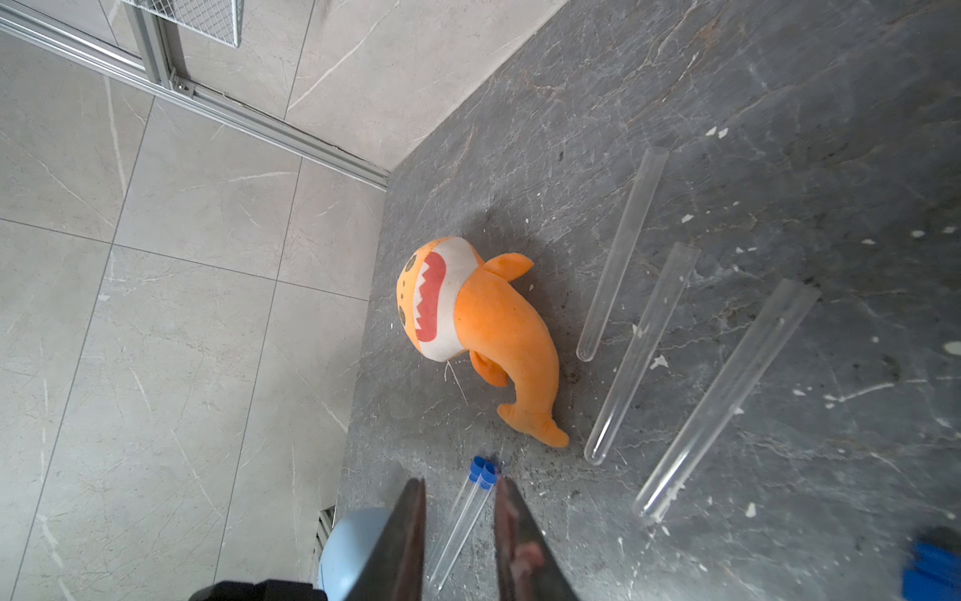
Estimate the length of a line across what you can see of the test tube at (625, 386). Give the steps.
True size: about 15.2 cm
Edge pixels: (592, 463), (688, 245)
Size in pixels = sqrt((688 - 592)^2 + (463 - 245)^2) = 238 px
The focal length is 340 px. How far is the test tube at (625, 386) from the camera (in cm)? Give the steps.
Distance = focal length * true size / size in pixels = 340 * 15.2 / 238 = 21.7 cm
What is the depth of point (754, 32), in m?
0.20
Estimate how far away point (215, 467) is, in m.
0.61
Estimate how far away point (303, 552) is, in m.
0.68
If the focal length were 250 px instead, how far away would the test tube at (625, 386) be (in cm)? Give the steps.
Distance = focal length * true size / size in pixels = 250 * 15.2 / 238 = 16.0 cm
